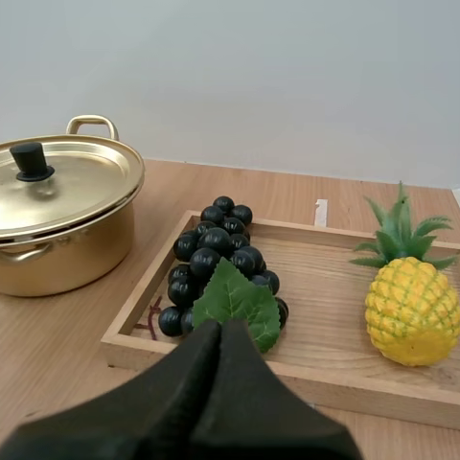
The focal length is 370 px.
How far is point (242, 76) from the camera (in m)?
0.426
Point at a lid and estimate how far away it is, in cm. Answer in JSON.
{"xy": [28, 187], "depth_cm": 28.5}
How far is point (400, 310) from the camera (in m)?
0.217
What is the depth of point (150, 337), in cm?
25.6
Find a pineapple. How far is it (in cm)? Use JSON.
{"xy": [413, 310], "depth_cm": 21.3}
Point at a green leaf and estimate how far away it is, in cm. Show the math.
Pixel: (230, 296)
Edge pixels: (205, 290), (279, 335)
Size in the image = √((279 − 205)² + (335 − 290)²) = 87 px
Actual size ≈ 5.3 cm
Depth = focal length × actual size / size in the image = 370 × 5.3 / 87 = 22.5 cm
